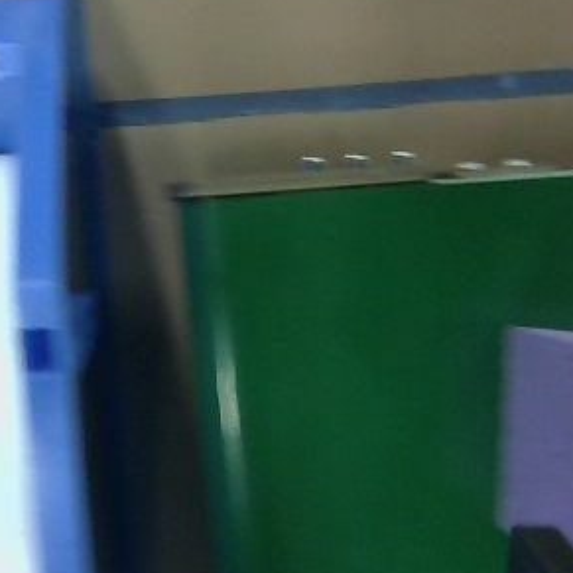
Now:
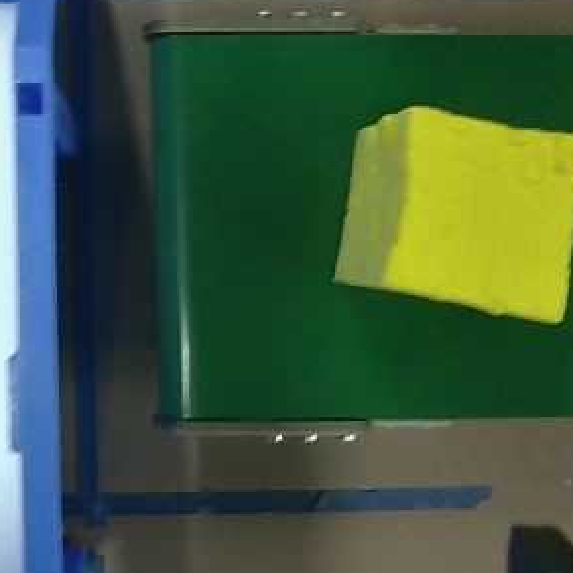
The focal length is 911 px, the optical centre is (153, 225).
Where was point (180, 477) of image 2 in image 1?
out of view
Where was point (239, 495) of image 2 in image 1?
out of view
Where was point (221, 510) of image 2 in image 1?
out of view
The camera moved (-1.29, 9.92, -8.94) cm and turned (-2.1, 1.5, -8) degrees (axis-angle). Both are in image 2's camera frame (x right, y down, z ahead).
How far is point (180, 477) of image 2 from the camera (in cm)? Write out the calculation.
Match in image 1: out of view, so can't triangulate
Depth ≈ 44.4 cm
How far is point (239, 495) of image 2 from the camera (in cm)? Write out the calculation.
Match in image 1: out of view, so can't triangulate
Depth ≈ 44.5 cm
